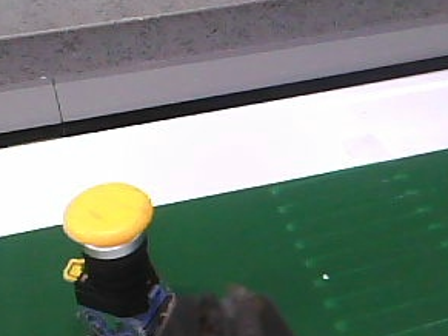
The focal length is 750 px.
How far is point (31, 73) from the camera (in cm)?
57.9
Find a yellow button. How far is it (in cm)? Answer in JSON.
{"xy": [106, 215], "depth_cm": 31.0}
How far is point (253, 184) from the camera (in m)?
0.557
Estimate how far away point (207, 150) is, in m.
0.594
